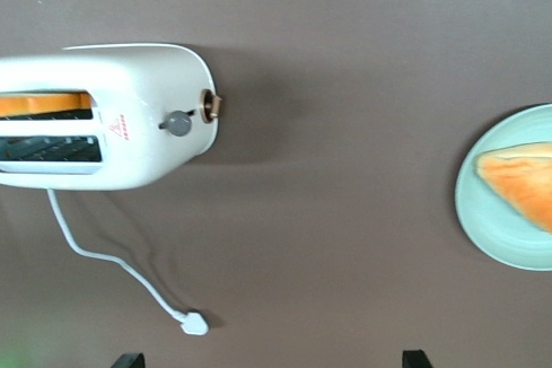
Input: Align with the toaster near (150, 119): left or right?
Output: left
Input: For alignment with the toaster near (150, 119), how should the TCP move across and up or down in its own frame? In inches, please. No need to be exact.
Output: 5 left, then 4 up
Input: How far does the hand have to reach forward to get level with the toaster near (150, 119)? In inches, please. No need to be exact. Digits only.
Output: 10
